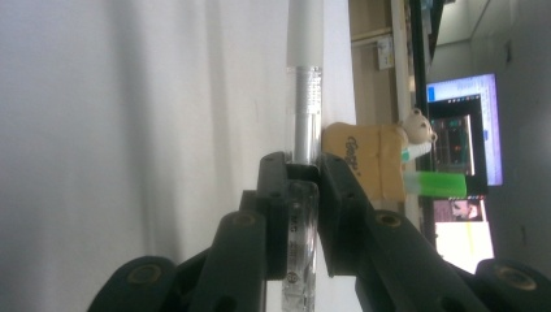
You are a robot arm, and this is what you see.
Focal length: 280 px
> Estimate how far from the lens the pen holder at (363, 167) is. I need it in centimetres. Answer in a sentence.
Its depth is about 26.3 cm.
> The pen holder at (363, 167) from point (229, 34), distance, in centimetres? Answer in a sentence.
They're about 17.1 cm apart.
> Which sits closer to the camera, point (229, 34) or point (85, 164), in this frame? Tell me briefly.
Looks like point (85, 164).
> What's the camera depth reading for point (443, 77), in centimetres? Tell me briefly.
About 332.6 cm from the camera.
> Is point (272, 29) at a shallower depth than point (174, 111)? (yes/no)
no
